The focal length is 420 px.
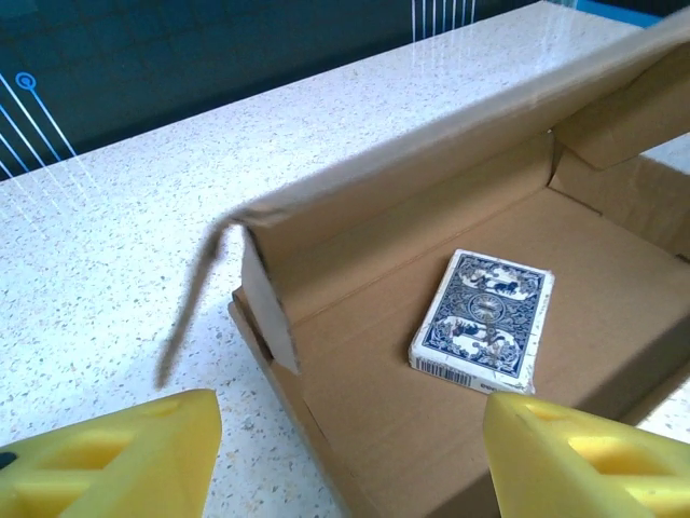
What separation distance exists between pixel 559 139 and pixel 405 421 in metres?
0.245

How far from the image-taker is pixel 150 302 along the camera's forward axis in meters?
0.323

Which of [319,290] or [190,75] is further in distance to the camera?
[190,75]

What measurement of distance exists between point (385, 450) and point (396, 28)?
1.937 feet

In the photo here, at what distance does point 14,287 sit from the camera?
352 millimetres

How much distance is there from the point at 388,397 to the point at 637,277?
19.2 cm

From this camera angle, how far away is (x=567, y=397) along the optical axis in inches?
9.23

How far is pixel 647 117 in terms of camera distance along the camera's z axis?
0.259 meters

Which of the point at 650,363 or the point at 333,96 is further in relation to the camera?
the point at 333,96

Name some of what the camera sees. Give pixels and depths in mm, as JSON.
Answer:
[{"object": "card pack", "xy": [485, 318], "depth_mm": 253}, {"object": "table", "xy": [108, 248], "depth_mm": 372}, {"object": "box", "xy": [410, 227], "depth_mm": 300}]

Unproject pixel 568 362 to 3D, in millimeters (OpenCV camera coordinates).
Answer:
(134, 62, 249)

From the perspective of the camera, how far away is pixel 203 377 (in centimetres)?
27.2

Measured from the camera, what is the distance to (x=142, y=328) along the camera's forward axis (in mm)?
306

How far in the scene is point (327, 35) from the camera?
0.574 meters

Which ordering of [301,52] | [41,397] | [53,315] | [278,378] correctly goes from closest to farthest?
[278,378] < [41,397] < [53,315] < [301,52]

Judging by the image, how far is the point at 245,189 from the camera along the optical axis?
16.16 inches

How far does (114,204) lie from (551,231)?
1.327 feet

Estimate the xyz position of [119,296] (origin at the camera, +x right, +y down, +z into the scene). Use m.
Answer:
(-0.179, 0.030, 0.331)
